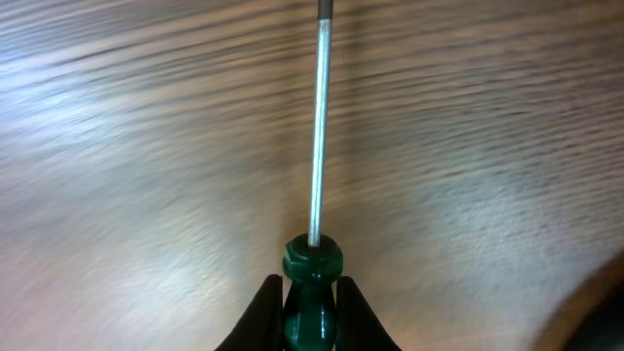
- the surface at [211, 195] distance from lens (m): 0.091
- the surface at [171, 327] distance from lens (m): 0.112
- the surface at [191, 118] distance from lens (m): 0.082
- the surface at [302, 67] distance from lens (m): 0.078
- the surface at [331, 228] distance from lens (m): 0.097
- the surface at [567, 210] distance from lens (m): 0.096
- the surface at [575, 323] distance to camera (m): 0.116
- point-to-point distance the surface at [567, 210]–the surface at [171, 327] (m): 0.137
